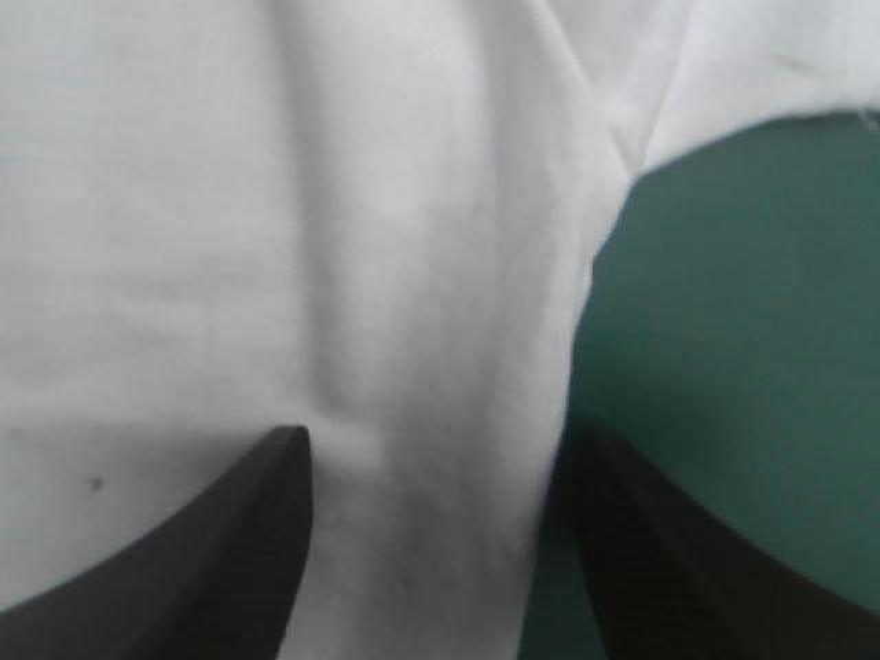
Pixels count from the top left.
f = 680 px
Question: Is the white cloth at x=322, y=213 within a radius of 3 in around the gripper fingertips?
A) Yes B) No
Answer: A

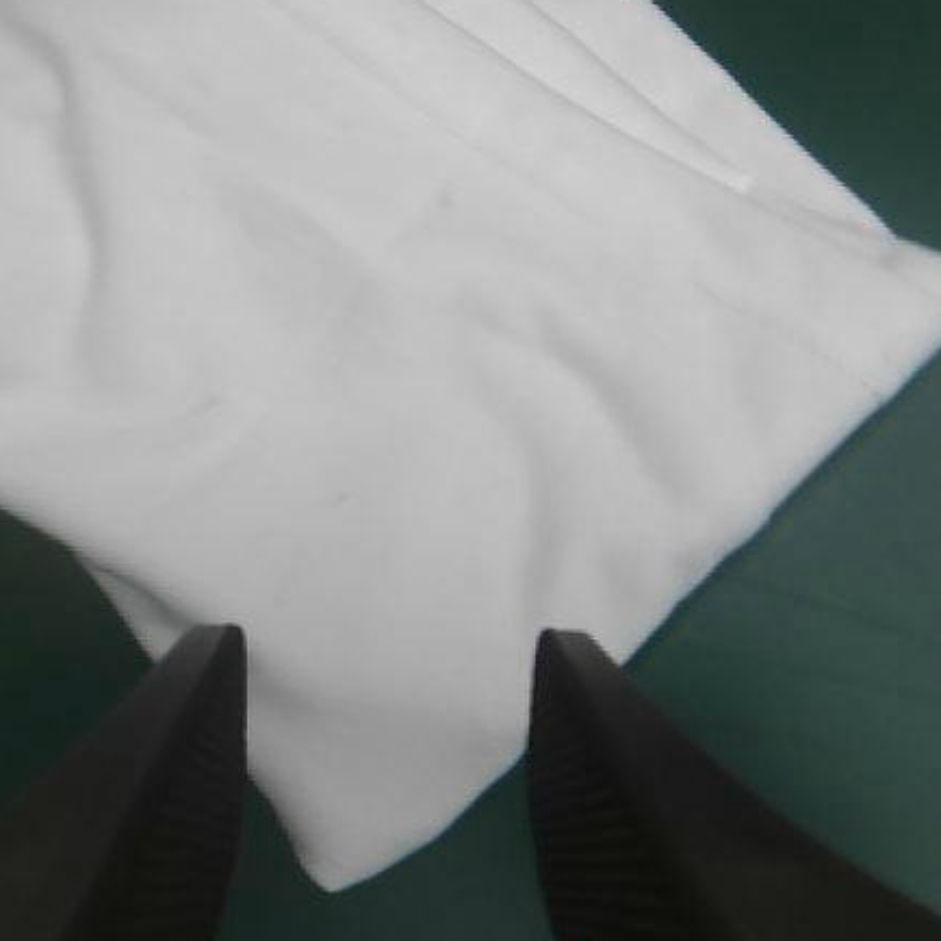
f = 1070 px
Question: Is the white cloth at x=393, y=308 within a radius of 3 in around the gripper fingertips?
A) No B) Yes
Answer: A

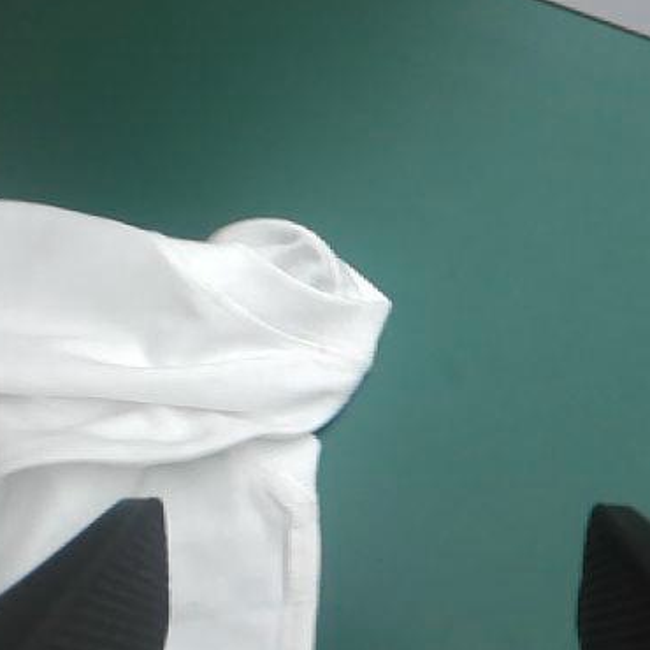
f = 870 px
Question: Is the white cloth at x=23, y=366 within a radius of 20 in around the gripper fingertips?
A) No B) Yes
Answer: B

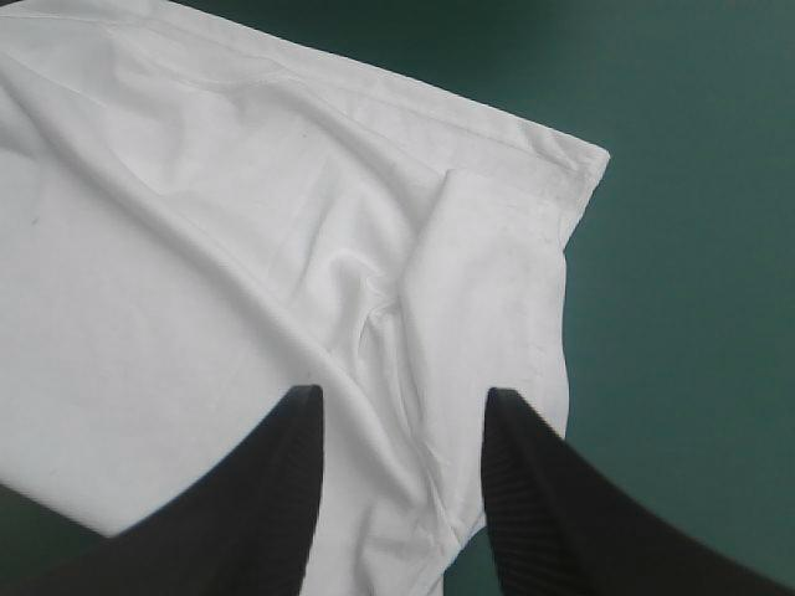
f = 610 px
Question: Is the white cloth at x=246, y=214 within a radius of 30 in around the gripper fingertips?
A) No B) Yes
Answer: B

